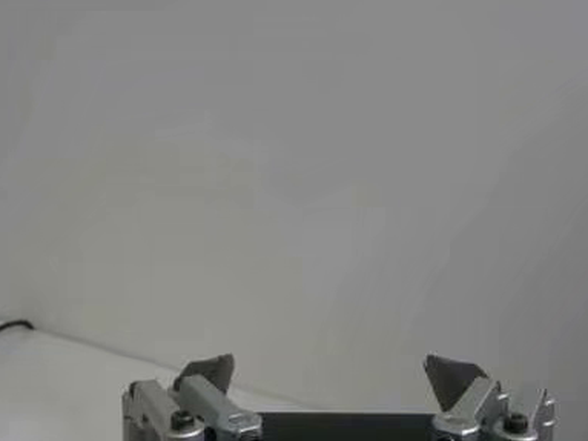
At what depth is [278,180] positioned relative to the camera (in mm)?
565

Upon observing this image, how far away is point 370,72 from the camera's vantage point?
0.532 metres

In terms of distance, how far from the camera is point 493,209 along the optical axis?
520mm

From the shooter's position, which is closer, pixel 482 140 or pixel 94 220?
pixel 482 140

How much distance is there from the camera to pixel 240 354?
59.6 centimetres

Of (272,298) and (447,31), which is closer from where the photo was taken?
(447,31)

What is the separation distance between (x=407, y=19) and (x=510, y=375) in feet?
1.292

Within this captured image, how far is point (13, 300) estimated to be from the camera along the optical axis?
0.650m

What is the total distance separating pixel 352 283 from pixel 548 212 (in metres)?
0.218

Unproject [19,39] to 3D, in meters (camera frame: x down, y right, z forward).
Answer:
(-0.212, -0.323, 0.607)

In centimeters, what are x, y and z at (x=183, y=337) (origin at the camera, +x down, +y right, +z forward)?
(14.2, -13.4, 60.8)

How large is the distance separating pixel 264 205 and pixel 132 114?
18.6 centimetres

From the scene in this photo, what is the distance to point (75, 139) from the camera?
0.607 meters

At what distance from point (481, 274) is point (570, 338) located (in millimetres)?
116

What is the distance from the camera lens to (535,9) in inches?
19.50

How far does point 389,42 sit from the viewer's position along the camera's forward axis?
1.726 ft

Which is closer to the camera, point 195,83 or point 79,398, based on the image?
point 79,398

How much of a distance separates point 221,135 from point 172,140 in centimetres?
5.9

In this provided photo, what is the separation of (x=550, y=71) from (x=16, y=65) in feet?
1.956

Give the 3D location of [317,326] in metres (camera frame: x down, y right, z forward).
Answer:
(0.122, 0.027, 0.573)

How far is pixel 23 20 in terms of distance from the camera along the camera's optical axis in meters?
0.604
